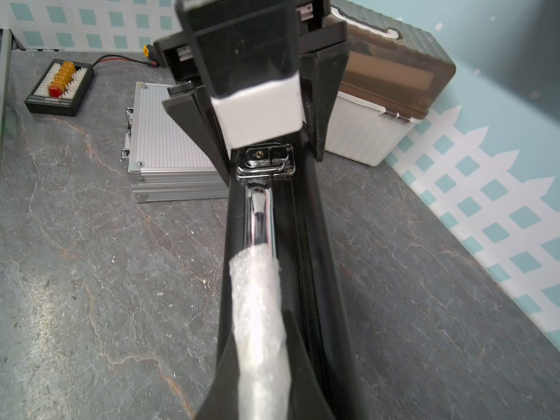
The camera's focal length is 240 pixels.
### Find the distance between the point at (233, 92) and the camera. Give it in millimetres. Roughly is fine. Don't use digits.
seventy-nine millimetres

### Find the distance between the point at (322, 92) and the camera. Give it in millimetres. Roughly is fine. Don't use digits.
one hundred fifty-two millimetres

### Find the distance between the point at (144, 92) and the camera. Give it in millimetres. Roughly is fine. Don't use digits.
three hundred seventy-eight millimetres

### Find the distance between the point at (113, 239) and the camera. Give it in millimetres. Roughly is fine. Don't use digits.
two hundred ninety-seven millimetres

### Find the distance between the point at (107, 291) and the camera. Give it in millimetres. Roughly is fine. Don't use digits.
two hundred sixty-five millimetres

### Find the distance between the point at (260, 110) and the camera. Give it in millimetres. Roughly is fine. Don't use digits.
eighty-seven millimetres

